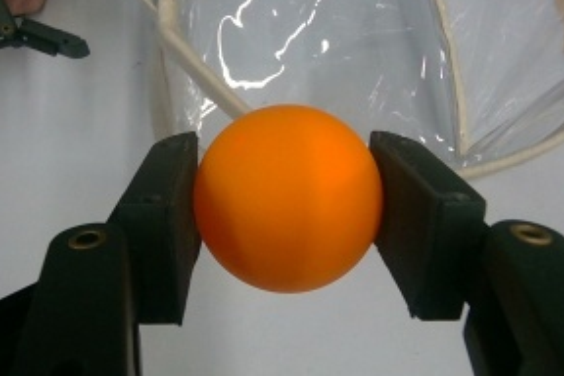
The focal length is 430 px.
Would the orange ball make it through a 10 cm-wide passage? Answer: Yes.
The orange ball is how far from the camera? Answer: Approximately 8.8 cm.
